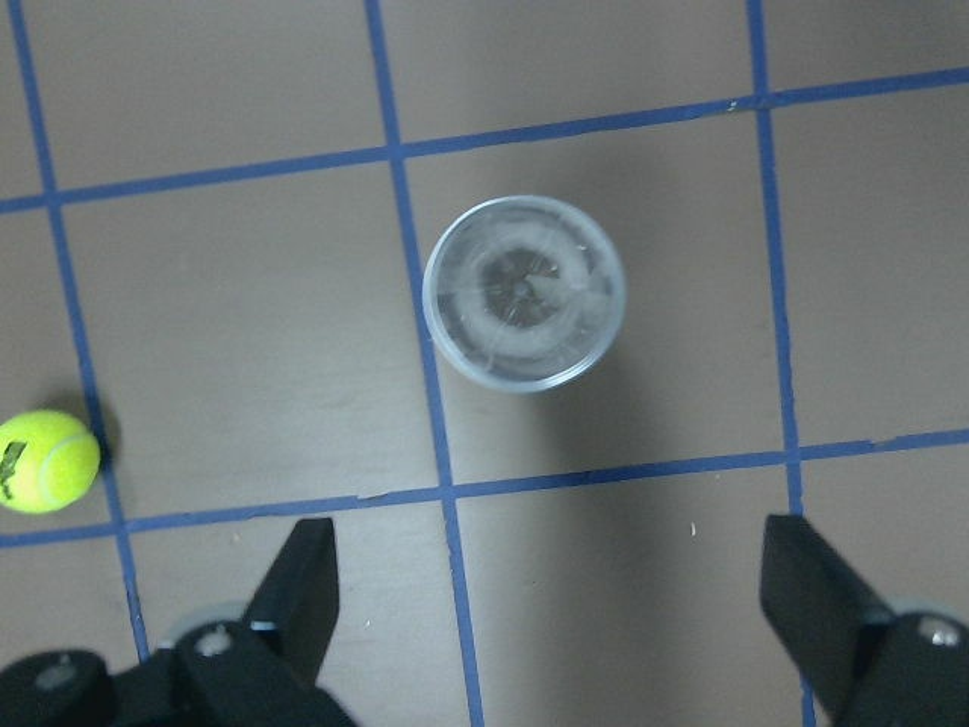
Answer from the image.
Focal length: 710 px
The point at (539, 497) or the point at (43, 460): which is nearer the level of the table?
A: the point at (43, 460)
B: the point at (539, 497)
B
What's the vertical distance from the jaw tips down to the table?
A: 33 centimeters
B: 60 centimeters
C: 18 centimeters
A
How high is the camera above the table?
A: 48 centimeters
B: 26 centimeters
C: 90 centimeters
A
